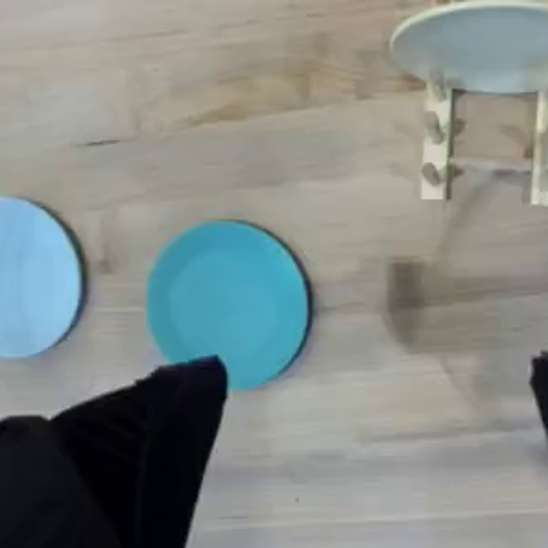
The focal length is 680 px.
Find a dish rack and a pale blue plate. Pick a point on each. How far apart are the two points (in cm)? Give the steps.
Dish rack: pixel (484, 141), depth ≈ 42.3 cm
Pale blue plate: pixel (10, 275), depth ≈ 48.7 cm
Difference in the image plane ≈ 34.1 cm
Depth difference = 48.7 - 42.3 = 6.4 cm
Straight-line distance = √(difference in the image plane² + depth difference²) = √(34.1² + 6.4²) = 34.7 cm
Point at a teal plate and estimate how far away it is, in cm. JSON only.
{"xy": [229, 301], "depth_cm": 45.9}
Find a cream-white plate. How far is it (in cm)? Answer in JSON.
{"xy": [495, 39], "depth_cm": 33.8}
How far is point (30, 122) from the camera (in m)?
0.47
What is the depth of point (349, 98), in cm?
43.4
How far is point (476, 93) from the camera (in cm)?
41.9
